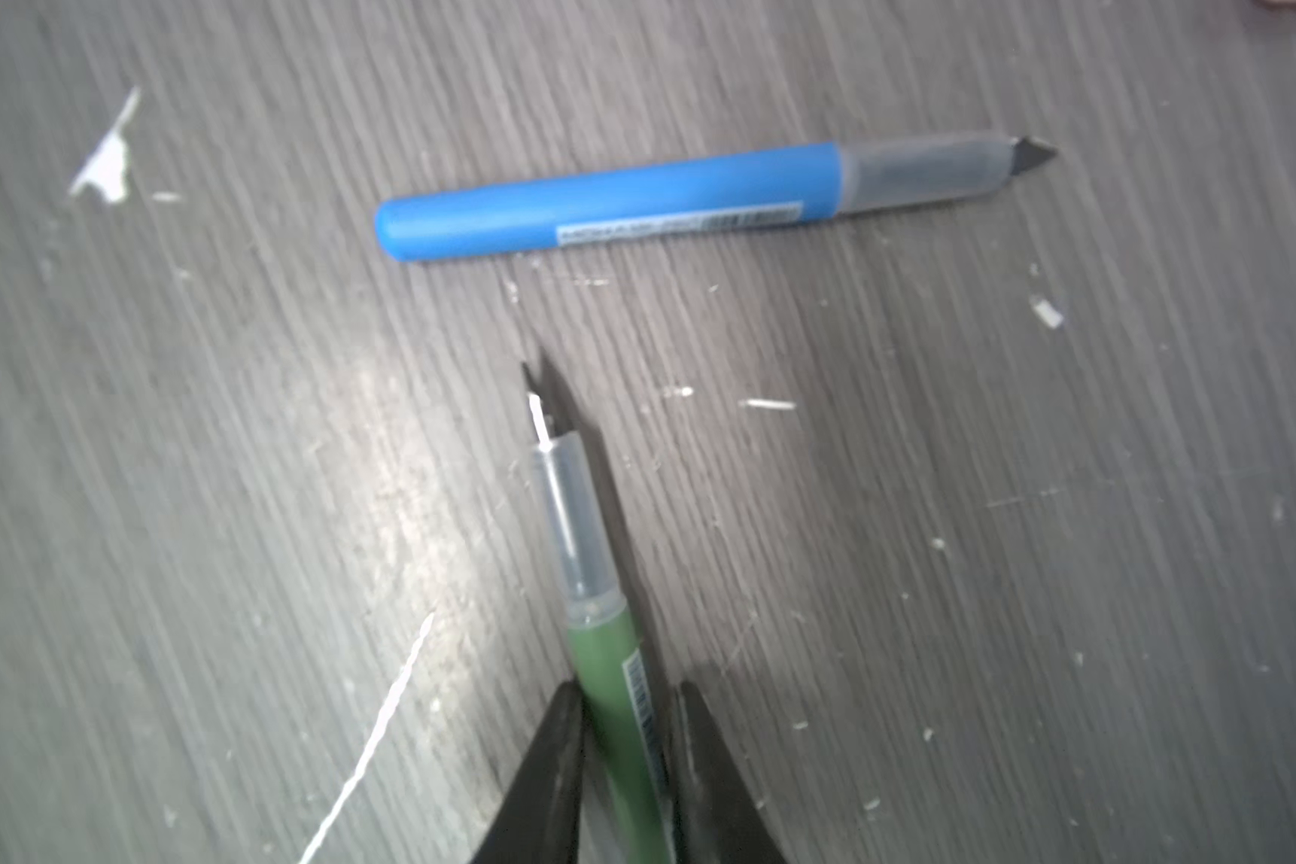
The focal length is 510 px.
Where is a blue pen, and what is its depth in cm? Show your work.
Pixel: (615, 199)
Endpoints: (377, 237), (1058, 153)
Apparent span = sqrt((1058 - 377)**2 + (237 - 153)**2) = 686 px
Real span ~ 12.4 cm
Depth = focal length * real span / apparent span = 510 * 12.4 / 686 = 9.2 cm
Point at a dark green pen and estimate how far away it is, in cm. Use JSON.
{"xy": [606, 666], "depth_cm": 8.9}
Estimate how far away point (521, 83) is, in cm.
9.4
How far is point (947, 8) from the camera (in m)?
0.096
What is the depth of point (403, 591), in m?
0.096
